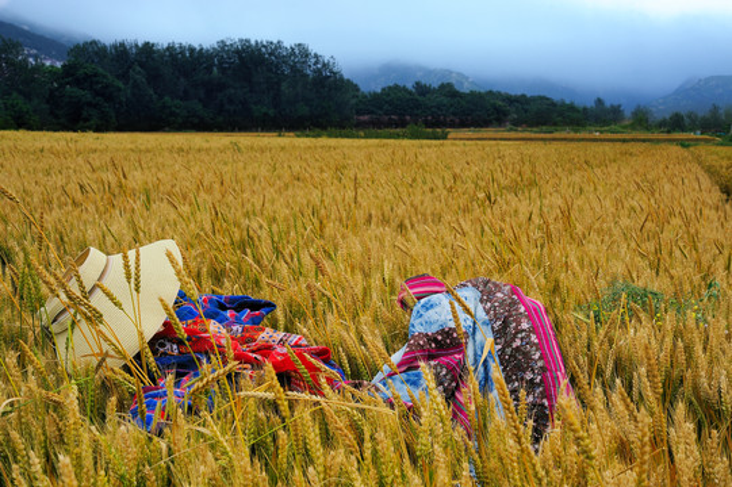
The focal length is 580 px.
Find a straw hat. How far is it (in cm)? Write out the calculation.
Pixel: (110, 311)
Endpoints: (57, 352), (179, 249)
Size in pixels = √((179 − 57)² + (352 − 249)²) = 160 px
Physical size ≈ 42.0 cm
Depth = focal length × physical size ÷ size in pixels = 580 × 42.0 ÷ 160 = 152.2 cm
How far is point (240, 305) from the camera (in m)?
1.765
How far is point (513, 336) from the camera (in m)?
1.445
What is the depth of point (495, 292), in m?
1.549
